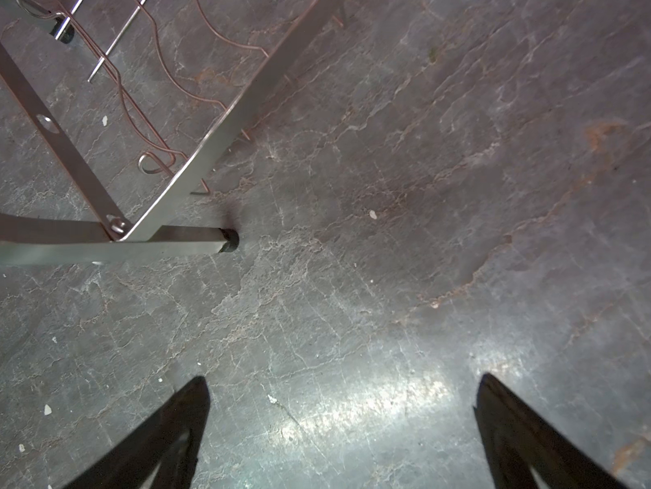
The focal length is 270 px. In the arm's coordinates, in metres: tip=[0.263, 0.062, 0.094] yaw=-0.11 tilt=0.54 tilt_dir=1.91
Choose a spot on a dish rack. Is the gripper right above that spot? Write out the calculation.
Dish rack: at (100, 238)
Spot straight below the gripper: (373, 327)
Offset right in the picture ~ -0.100 m
Offset up in the picture ~ 0.050 m
Picture right, in the arm's axes = (cos(yaw), sin(yaw)) = (cos(-0.11), sin(-0.11)) = (0.994, -0.110)
Picture up, in the arm's axes = (-sin(yaw), cos(yaw)) = (0.110, 0.994)
Move = offset right * picture right + offset up * picture up = -0.100 * (0.994, -0.110) + 0.050 * (0.110, 0.994) = (-0.094, 0.061) m
Goal = tip + move = (0.263, 0.062) + (-0.094, 0.061) = (0.169, 0.123) m
Length of the move = sqrt((-0.094)**2 + 0.061**2) = 0.112 m
Lined up (within 0.02 m)? 0.112 >= 0.02, so no
